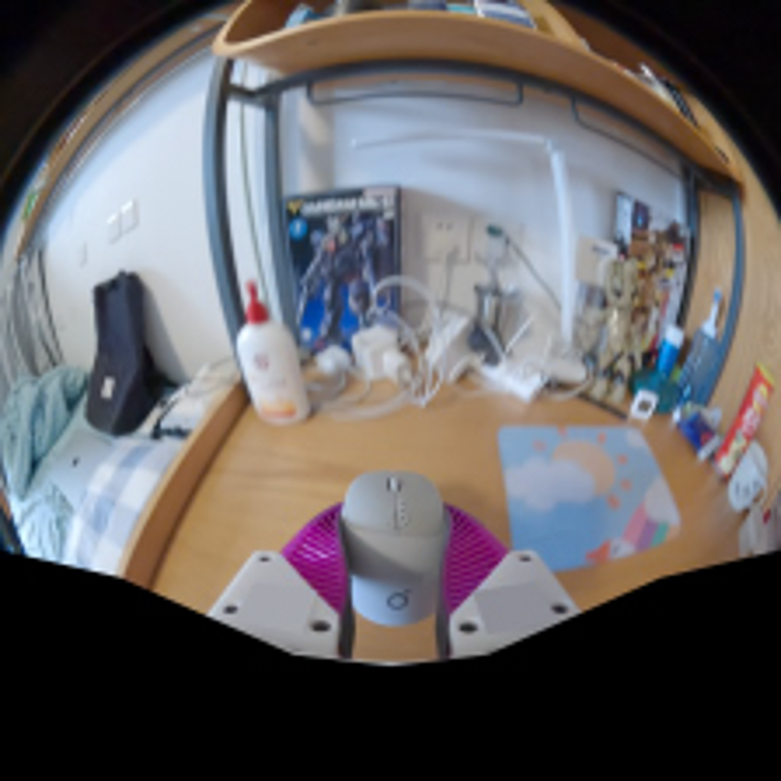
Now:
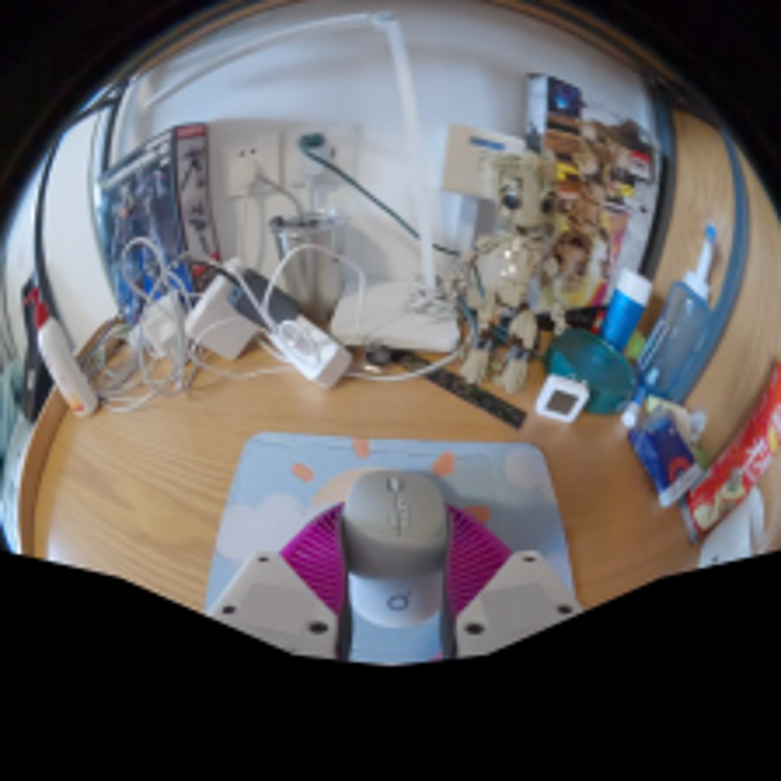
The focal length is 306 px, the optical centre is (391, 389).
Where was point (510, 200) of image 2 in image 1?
[617, 291]
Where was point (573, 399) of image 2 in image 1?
[649, 404]
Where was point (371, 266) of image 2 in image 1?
[520, 325]
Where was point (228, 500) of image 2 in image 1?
[503, 466]
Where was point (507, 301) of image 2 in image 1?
[614, 350]
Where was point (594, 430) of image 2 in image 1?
[661, 422]
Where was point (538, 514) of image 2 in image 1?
[646, 459]
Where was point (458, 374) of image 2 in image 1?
[590, 395]
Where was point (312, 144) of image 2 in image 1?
[494, 233]
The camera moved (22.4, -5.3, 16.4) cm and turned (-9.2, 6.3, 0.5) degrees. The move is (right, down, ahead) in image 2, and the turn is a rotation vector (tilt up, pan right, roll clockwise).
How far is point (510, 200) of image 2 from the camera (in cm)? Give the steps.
In image 1: (617, 291)
Lens distortion: too large to triangulate
Depth ≈ 22.9 cm
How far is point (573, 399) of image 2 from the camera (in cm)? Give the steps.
In image 1: (649, 404)
Lens distortion: too large to triangulate
Depth ≈ 25.3 cm
